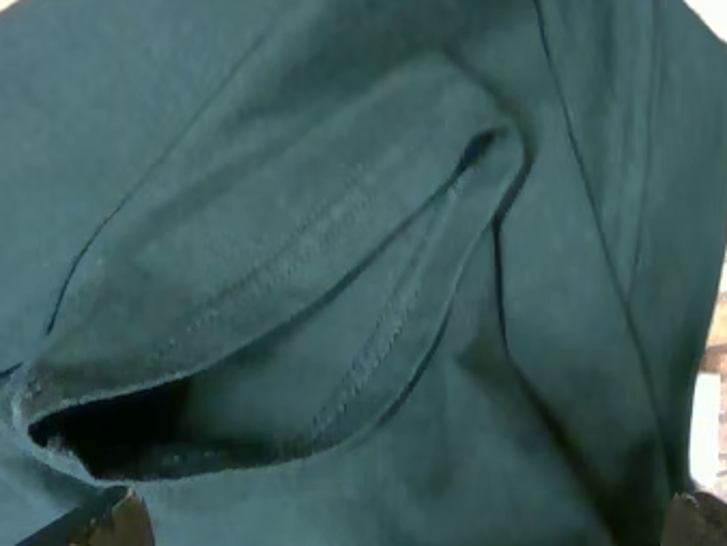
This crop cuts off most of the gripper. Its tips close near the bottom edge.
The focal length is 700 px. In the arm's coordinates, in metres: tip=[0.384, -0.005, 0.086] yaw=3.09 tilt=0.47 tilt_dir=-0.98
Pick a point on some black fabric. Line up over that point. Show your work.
Black fabric: pixel (250, 246)
Spot straight below the gripper: (504, 394)
Gap right in the picture ≈ -0.071 m
Gap up in the picture ≈ 0.036 m
Picture right, in the arm's axes = (cos(yaw), sin(yaw)) = (cos(3.09), sin(3.09)) = (-0.999, 0.052)
Picture up, in the arm's axes = (-sin(yaw), cos(yaw)) = (-0.052, -0.999)
Move = gap right × picture right + gap up × picture up = -0.071 × (-0.999, 0.052) + 0.036 × (-0.052, -0.999) = (0.069, -0.040) m
Target = tip + move = (0.384, -0.005) + (0.069, -0.040) = (0.453, -0.045) m
Length of the move = √(0.069² + (-0.040)²) = 0.080 m
Already lined up (within 0.02 m)? 0.080 ≥ 0.02, so no
